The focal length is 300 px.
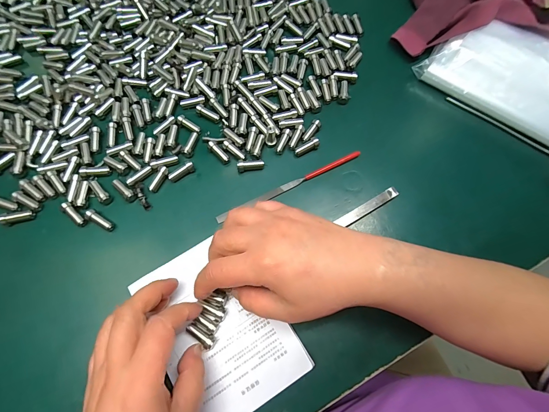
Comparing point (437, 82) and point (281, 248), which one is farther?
point (437, 82)

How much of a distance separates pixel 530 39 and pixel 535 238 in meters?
0.24

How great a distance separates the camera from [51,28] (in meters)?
0.36

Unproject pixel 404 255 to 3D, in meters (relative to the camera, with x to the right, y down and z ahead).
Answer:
(0.091, 0.035, 0.208)

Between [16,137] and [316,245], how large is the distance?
31.9 centimetres

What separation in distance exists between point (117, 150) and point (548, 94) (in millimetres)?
440

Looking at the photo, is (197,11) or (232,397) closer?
(232,397)

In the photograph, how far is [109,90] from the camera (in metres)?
0.33

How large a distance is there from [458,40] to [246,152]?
0.27 m

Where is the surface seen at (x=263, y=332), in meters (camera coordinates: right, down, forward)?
(-0.009, 0.106, 0.250)

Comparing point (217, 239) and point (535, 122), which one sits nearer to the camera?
point (217, 239)

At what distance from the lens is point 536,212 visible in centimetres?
36.9

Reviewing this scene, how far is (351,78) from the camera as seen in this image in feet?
1.11

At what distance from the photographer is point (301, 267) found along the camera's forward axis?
197 mm

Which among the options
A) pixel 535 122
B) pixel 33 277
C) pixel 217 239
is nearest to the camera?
pixel 217 239

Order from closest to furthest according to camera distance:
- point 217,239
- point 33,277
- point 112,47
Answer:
point 217,239
point 33,277
point 112,47

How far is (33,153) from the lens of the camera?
301 mm

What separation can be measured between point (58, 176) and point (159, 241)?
0.12 metres

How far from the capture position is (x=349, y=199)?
0.30 m

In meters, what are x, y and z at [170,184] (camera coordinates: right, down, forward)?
(-0.105, -0.021, 0.298)

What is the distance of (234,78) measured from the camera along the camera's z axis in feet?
1.10

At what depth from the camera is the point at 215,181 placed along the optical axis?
302 mm

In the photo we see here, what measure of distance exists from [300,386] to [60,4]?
20.06 inches
